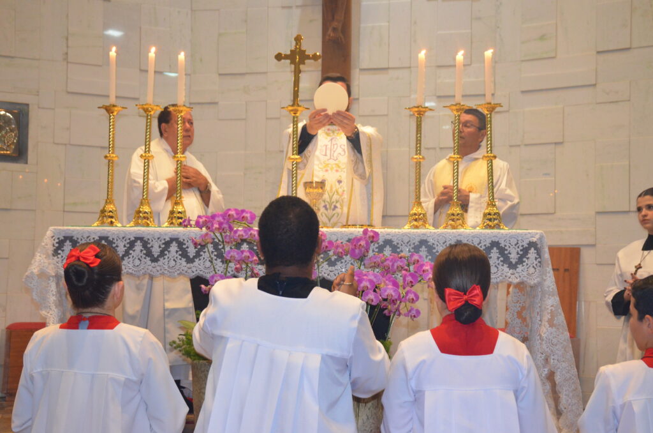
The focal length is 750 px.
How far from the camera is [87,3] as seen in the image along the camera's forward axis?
7.26 meters

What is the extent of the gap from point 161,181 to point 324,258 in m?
1.80

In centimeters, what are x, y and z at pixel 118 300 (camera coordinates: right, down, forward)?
(-78, 31, 280)

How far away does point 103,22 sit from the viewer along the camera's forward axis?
7.32 metres

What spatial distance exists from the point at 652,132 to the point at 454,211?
294 centimetres

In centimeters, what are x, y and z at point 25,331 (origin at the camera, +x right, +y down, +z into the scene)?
(-246, 94, 612)

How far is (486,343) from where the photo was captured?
2490mm

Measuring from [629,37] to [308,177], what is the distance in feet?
10.2

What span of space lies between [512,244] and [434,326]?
1619 mm

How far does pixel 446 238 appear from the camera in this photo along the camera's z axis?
13.5ft

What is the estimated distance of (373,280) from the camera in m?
3.10

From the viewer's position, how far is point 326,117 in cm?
491

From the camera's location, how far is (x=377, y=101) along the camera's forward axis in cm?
732

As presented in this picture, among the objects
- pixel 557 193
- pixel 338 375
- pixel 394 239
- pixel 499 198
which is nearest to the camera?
pixel 338 375

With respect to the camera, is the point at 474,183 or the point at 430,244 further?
the point at 474,183

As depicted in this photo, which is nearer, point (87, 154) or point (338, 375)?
point (338, 375)

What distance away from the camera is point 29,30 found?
7.03 metres

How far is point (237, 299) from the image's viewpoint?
7.93 feet

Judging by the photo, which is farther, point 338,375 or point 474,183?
point 474,183

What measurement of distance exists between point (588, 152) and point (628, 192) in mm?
490

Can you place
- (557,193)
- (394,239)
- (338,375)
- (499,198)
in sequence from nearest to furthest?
(338,375)
(394,239)
(499,198)
(557,193)

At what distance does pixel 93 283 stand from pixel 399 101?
4.99 meters

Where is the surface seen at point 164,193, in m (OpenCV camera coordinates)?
(-1.16, -0.16, 5.35)
